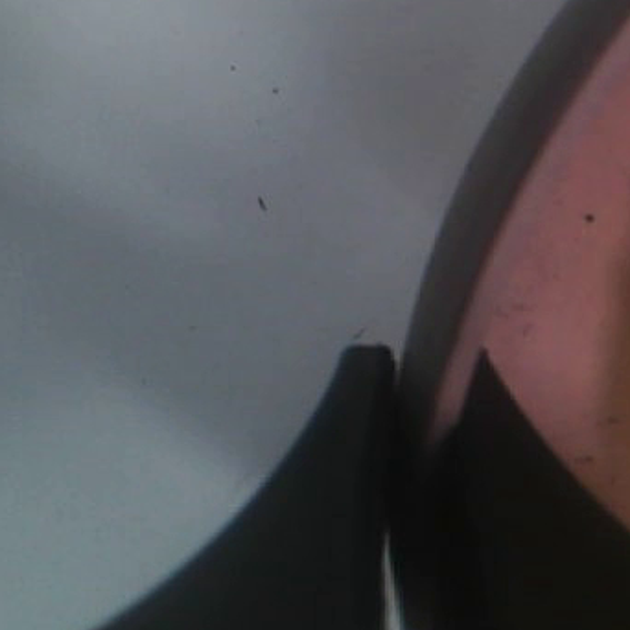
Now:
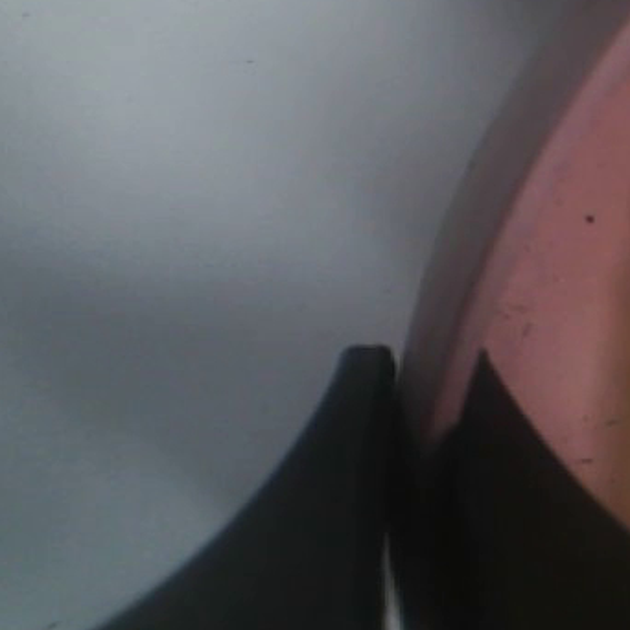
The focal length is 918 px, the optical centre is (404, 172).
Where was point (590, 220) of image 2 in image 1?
moved
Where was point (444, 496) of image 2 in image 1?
on the gripper
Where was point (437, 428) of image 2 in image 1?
on the gripper
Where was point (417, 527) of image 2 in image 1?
on the gripper
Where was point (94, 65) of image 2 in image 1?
out of view
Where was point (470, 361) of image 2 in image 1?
on the gripper
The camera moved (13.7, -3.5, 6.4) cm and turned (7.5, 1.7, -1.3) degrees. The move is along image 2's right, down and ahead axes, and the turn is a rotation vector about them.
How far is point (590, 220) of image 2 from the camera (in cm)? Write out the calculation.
Match in image 1: it moved, so can't triangulate
Depth ≈ 12.4 cm
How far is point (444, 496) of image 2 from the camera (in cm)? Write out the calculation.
Match in image 1: it moves with the camera, so can't triangulate
Depth ≈ 9.1 cm
